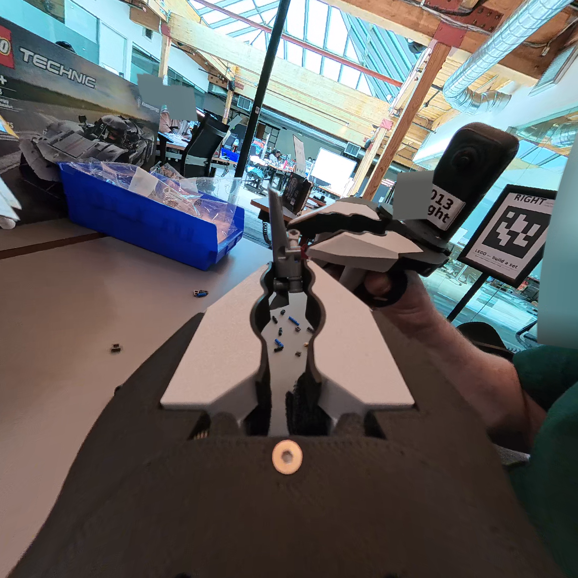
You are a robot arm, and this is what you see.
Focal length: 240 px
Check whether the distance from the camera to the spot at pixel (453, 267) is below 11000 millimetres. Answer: Yep
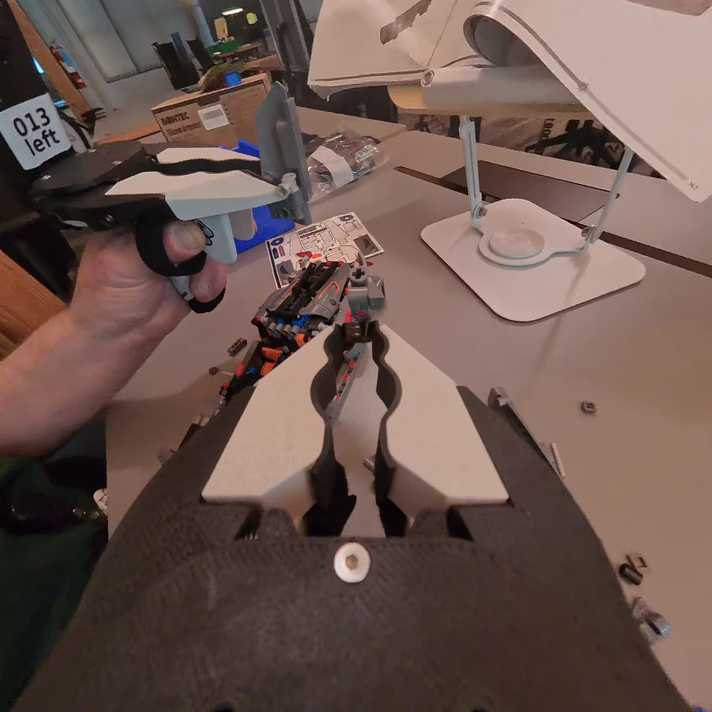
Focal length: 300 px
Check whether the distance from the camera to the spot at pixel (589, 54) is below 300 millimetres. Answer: Yep
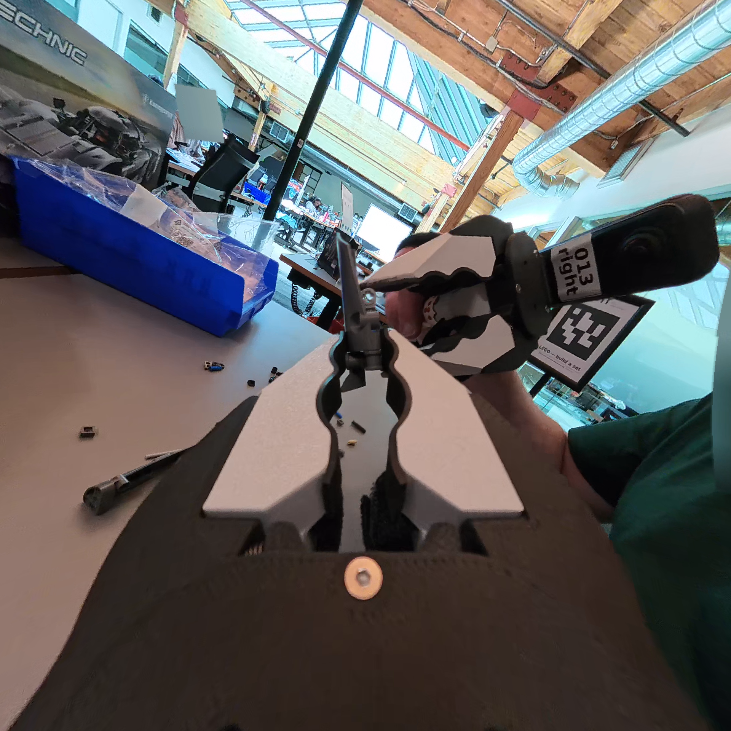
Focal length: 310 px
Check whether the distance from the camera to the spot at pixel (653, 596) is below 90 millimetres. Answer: Nope
